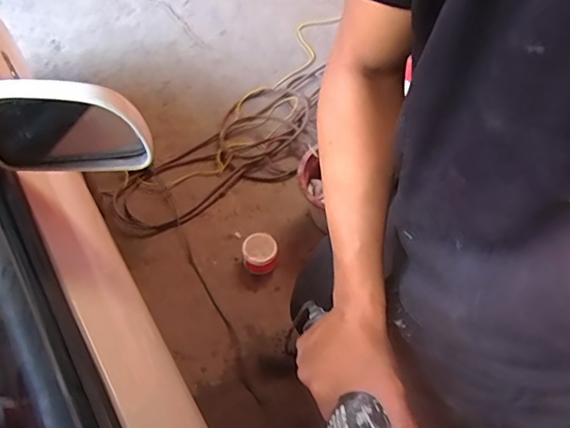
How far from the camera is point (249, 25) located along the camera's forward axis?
203.1cm

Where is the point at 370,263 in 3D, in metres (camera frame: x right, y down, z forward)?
(0.079, 0.047, 0.446)

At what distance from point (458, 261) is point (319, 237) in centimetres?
115.0

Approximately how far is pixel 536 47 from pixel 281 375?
1.16m

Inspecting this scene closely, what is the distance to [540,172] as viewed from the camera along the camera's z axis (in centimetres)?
25.6

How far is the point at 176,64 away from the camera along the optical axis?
189.9cm

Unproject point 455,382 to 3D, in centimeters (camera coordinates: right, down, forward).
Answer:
(16.8, 16.7, 46.5)

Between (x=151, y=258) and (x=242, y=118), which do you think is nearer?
(x=151, y=258)

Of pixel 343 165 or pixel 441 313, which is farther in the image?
pixel 343 165

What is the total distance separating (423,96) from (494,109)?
0.05m

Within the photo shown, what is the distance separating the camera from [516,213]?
0.28 meters

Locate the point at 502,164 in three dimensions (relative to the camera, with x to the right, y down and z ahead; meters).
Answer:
(0.124, -0.027, 0.283)

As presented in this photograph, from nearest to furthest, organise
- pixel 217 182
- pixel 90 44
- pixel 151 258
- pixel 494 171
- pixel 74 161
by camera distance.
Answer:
1. pixel 494 171
2. pixel 74 161
3. pixel 151 258
4. pixel 217 182
5. pixel 90 44

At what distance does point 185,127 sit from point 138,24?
23.13 inches

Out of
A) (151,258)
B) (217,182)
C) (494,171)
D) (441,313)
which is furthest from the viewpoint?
(217,182)

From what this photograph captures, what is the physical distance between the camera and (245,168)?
64.51 inches

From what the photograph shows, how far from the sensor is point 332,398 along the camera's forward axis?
1.436 ft

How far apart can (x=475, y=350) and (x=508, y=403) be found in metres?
0.07

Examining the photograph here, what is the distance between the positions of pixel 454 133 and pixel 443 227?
0.276 feet

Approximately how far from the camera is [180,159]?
167.3cm

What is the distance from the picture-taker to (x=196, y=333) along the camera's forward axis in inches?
52.39

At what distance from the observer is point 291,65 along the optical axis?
1971 millimetres
